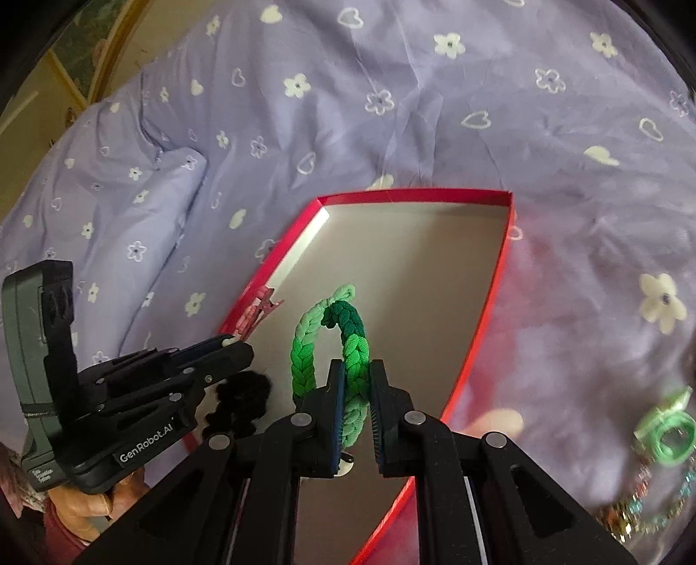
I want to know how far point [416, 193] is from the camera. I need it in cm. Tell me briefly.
Point [416, 193] is at a depth of 21 cm.

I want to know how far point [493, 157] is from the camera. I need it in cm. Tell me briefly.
Point [493, 157] is at a depth of 20 cm.

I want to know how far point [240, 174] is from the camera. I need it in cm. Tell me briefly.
Point [240, 174] is at a depth of 44 cm.

